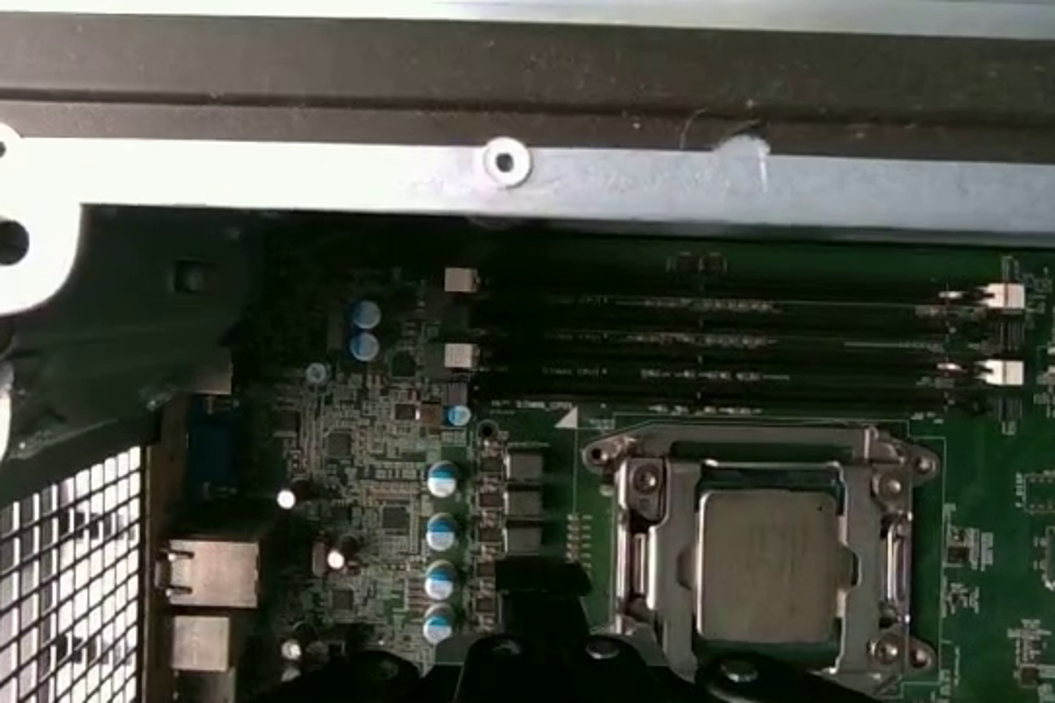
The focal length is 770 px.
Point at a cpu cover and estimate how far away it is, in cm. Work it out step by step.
Location: (772, 467)
Edge pixels: (612, 545), (910, 560)
Size in the image = √((910 - 612)² + (560 - 545)²) = 298 px
Physical size ≈ 8.5 cm
Distance from the camera = focal length · physical size / size in the image = 770 · 8.5 / 298 = 22.0 cm
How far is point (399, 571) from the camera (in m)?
0.222
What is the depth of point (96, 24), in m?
0.075
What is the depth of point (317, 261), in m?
0.224
